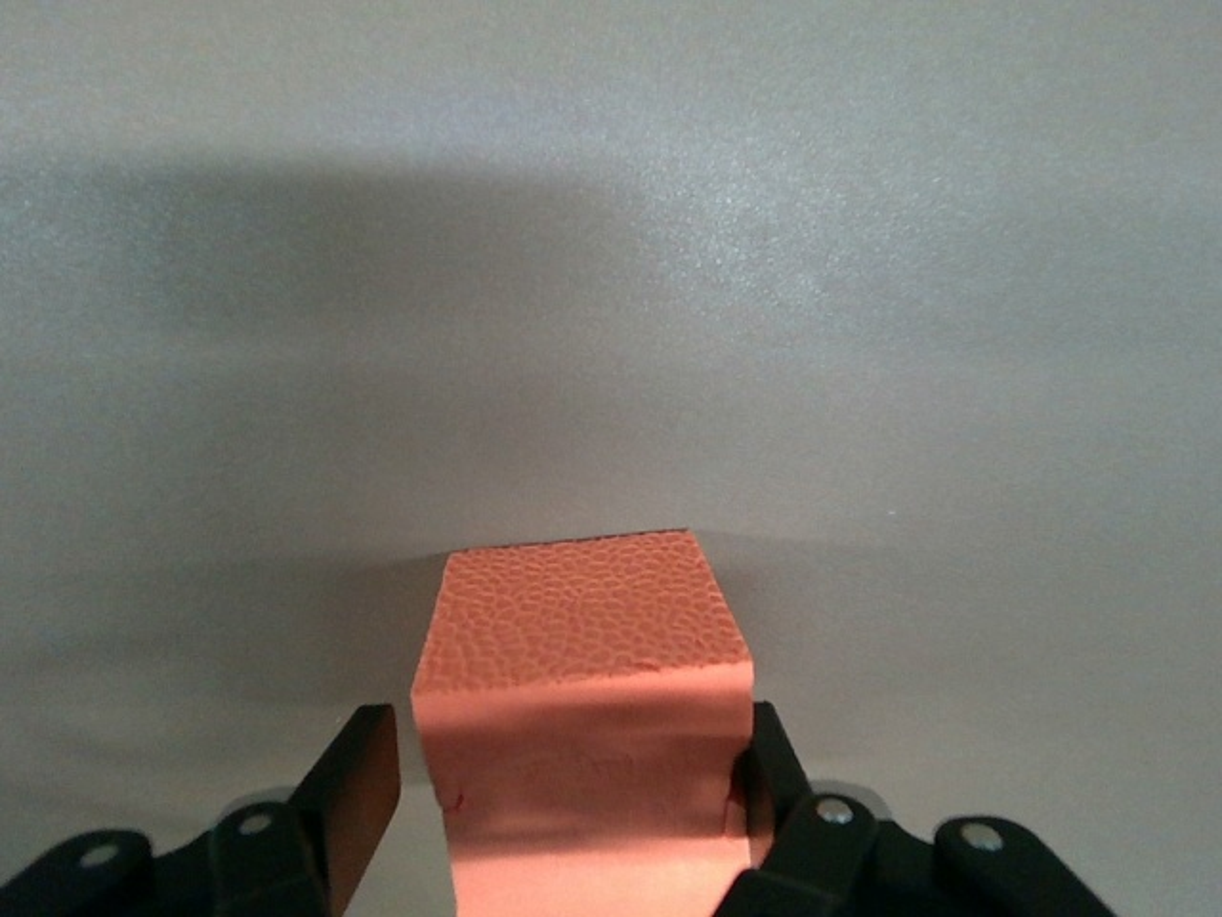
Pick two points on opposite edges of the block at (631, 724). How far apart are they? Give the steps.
Real size ≈ 6.0 cm
Edge pixels: (417, 724), (751, 724)
Size in pixels = 751 - 417 = 334 px
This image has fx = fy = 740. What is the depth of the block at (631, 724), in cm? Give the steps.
Depth = focal length * real size / size in pixels = 740 * 6.0 / 334 = 13.3 cm
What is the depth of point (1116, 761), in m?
0.21
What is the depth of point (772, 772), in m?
0.13
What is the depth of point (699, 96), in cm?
15.6
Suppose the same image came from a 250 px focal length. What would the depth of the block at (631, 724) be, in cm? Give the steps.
Depth = focal length * real size / size in pixels = 250 * 6.0 / 334 = 4.5 cm
